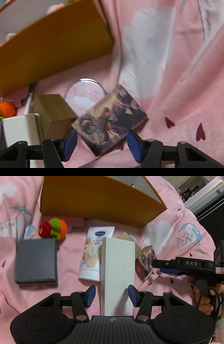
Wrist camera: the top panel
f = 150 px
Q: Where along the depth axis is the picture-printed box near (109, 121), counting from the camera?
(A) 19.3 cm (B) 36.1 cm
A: A
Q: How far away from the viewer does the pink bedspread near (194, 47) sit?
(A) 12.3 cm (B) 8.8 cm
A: A
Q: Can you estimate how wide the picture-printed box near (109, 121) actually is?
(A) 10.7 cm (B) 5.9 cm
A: B
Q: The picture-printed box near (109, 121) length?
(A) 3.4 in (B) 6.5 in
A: A
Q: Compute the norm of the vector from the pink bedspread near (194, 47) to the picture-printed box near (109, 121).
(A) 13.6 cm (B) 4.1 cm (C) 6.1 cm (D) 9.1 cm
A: A
